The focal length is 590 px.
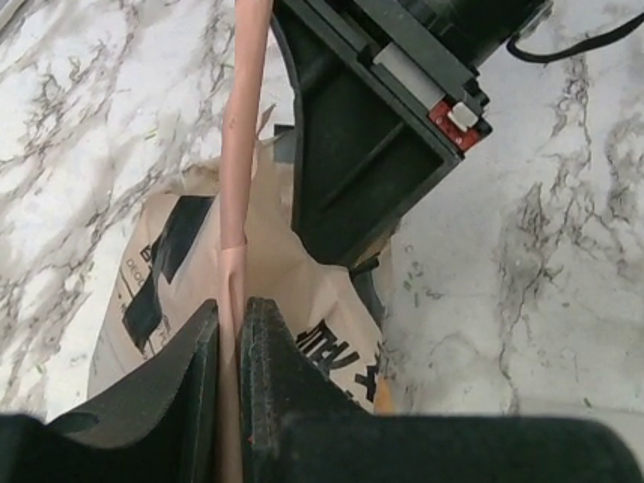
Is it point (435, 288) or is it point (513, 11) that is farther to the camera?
point (435, 288)

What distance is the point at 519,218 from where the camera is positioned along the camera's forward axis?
408 mm

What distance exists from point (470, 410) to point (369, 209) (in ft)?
0.60

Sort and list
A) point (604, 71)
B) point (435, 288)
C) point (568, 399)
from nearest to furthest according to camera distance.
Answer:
point (568, 399) < point (435, 288) < point (604, 71)

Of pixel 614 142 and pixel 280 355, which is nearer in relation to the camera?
pixel 280 355

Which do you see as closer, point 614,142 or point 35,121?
point 614,142

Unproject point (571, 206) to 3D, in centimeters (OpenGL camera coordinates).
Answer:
(16.5, 2.3, -40.8)

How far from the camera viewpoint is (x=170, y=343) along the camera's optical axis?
0.11 m

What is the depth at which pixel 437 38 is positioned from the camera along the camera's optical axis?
0.21m

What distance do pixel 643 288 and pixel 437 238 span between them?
0.13 meters

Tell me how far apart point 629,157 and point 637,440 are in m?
0.19

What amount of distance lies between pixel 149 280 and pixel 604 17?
43.7cm

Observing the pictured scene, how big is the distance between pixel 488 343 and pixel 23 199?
0.37 meters

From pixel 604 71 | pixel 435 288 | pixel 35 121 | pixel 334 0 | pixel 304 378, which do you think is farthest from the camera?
pixel 35 121

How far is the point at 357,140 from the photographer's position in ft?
0.74

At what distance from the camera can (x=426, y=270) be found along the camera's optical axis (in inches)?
15.65

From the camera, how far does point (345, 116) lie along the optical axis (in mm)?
226

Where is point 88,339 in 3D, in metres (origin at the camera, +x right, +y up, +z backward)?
(-0.163, -0.068, -0.397)

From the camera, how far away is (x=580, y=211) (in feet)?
1.33

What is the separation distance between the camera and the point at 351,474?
0.104 feet

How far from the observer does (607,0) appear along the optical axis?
1.587 ft

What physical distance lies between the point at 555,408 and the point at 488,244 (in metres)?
0.11

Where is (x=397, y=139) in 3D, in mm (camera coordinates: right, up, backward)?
(28, 38, -221)
